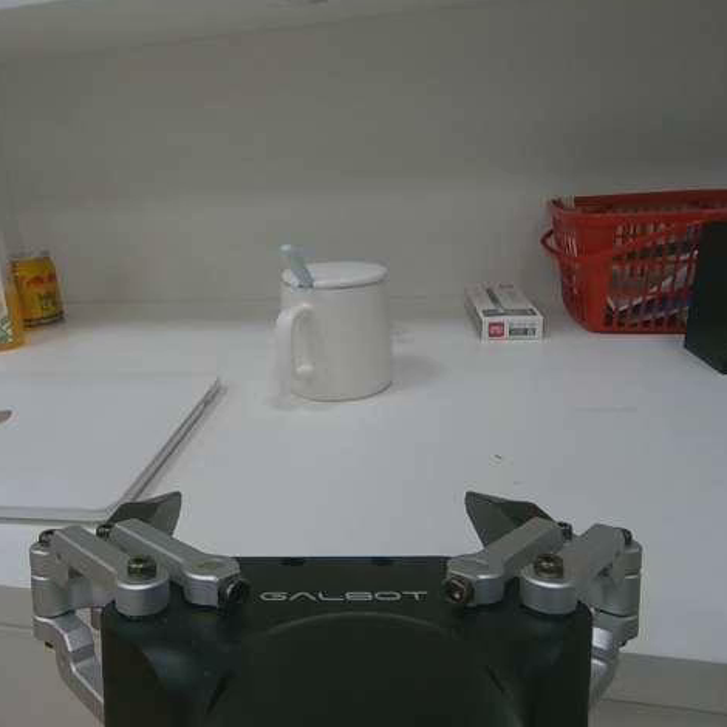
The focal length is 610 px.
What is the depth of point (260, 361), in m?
0.586
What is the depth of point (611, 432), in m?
0.400
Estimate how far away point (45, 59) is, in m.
0.781
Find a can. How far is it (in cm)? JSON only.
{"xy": [34, 271], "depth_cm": 73.4}
